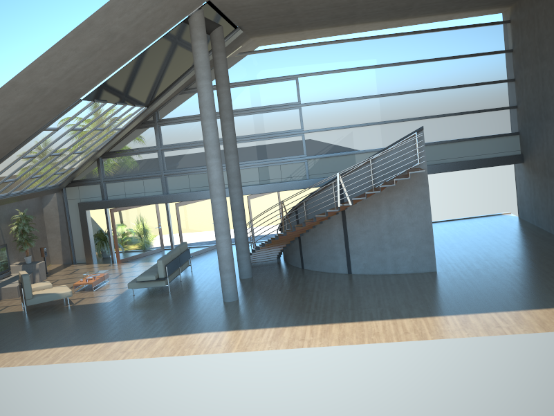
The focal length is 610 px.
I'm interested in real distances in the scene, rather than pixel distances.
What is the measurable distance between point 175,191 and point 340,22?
25.9 feet

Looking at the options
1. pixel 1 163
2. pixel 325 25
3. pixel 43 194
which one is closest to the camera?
pixel 1 163

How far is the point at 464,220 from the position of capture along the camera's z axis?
22.6 meters

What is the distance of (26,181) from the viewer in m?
18.4

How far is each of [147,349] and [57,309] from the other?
514 centimetres

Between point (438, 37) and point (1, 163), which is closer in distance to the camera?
point (1, 163)

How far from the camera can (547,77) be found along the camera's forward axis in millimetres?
17392

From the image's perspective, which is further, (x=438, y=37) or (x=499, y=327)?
(x=438, y=37)

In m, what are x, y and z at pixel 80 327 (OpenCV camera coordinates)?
(-4.51, 2.73, 14.03)

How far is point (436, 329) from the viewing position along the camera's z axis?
11305mm

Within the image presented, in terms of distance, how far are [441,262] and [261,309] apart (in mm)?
5404

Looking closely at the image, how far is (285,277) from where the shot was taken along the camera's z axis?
16722 mm

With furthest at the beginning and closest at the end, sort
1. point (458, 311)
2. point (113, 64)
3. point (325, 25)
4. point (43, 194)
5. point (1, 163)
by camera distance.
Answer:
1. point (43, 194)
2. point (325, 25)
3. point (1, 163)
4. point (113, 64)
5. point (458, 311)

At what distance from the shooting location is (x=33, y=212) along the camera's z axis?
22.1m

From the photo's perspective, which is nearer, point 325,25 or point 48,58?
point 48,58

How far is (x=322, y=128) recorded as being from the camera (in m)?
20.4

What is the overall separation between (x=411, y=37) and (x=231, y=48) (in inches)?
235

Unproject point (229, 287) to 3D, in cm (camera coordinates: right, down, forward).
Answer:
(-115, 191, 1476)

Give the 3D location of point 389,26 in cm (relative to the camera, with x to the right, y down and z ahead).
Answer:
(390, -627, 2119)

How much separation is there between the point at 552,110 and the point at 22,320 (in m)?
15.2

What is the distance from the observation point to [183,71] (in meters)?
18.3

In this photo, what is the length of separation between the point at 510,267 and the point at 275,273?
6.12 m

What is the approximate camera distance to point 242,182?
68.4 ft
